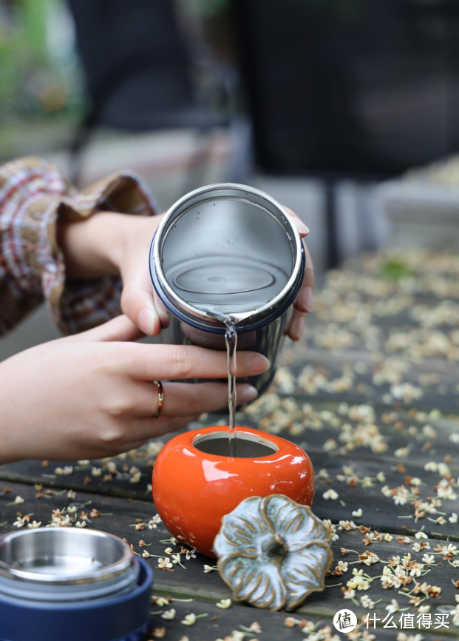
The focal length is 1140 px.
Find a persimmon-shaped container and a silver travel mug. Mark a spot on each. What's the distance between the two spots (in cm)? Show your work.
Persimmon-shaped container: pixel (224, 479), depth ≈ 53.0 cm
Silver travel mug: pixel (228, 270), depth ≈ 59.1 cm
Gap in the image plane ≈ 9.9 cm
Depth gap = 59.1 − 53.0 = 6.1 cm
Straight-line distance = √(gap in the image plane² + depth gap²) = √(9.9² + 6.1²) = 11.6 cm
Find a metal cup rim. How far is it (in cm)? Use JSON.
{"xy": [191, 309], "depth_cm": 53.7}
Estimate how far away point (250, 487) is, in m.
0.530
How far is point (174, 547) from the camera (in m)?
0.561
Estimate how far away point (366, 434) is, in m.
0.717
